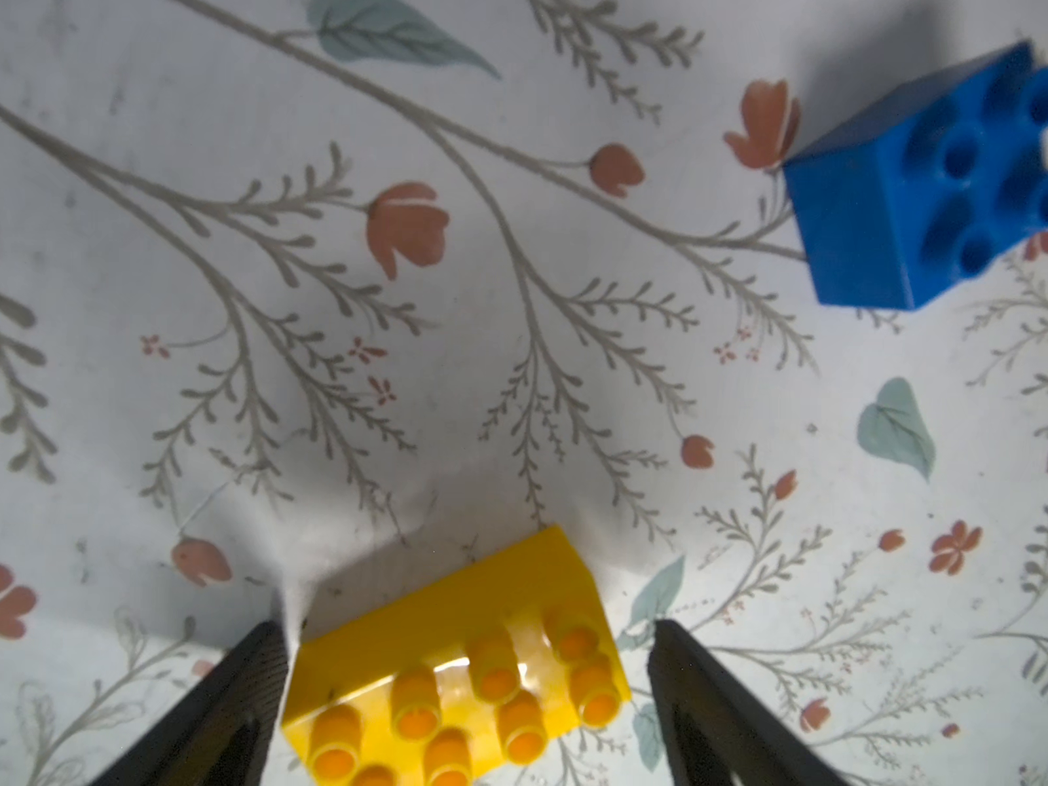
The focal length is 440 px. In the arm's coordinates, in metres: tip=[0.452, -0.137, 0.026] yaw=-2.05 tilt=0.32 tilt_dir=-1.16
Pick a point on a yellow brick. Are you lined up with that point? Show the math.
Yellow brick: at (451, 670)
Where the gripper would land: (463, 642)
Gap right in the picture ≈ -0.005 m
Gap up in the picture ≈ 0.004 m
Picture right, in the arm's axes = (cos(yaw), sin(yaw)) = (cos(-2.05), sin(-2.05)) = (-0.461, -0.887)
Picture up, in the arm's axes = (-sin(yaw), cos(yaw)) = (0.887, -0.461)
Move = gap right · picture right + gap up · picture up = -0.005 · (-0.461, -0.887) + 0.004 · (0.887, -0.461) = (0.006, 0.003) m
New position = tip + move = (0.452, -0.137) + (0.006, 0.003) = (0.458, -0.134) m
Length of the move = √(0.006² + 0.003²) = 0.007 m
Lined up (within 0.02 m)? 0.007 < 0.02, so yes
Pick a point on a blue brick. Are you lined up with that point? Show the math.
Blue brick: at (898, 224)
Where the gripper would land: (463, 642)
Gap right in the picture ≈ 0.077 m
Gap up in the picture ≈ 0.080 m
Picture right, in the arm's axes = (cos(yaw), sin(yaw)) = (cos(-2.05), sin(-2.05)) = (-0.461, -0.887)
Picture up, in the arm's axes = (-sin(yaw), cos(yaw)) = (0.887, -0.461)
Move = gap right · picture right + gap up · picture up = 0.077 · (-0.461, -0.887) + 0.080 · (0.887, -0.461) = (0.035, -0.105) m
New position = tip + move = (0.452, -0.137) + (0.035, -0.105) = (0.487, -0.242) m
Length of the move = √(0.035² + (-0.105)²) = 0.111 m
Lined up (within 0.02 m)? 0.111 ≥ 0.02, so no
